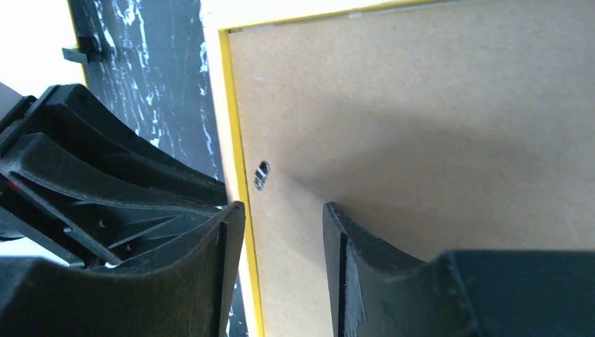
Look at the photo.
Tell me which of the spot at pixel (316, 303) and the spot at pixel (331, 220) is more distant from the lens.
The spot at pixel (316, 303).
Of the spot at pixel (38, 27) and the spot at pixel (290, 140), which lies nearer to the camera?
The spot at pixel (290, 140).
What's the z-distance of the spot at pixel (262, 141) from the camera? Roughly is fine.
18 cm.
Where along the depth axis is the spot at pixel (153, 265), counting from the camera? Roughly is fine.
7 cm.
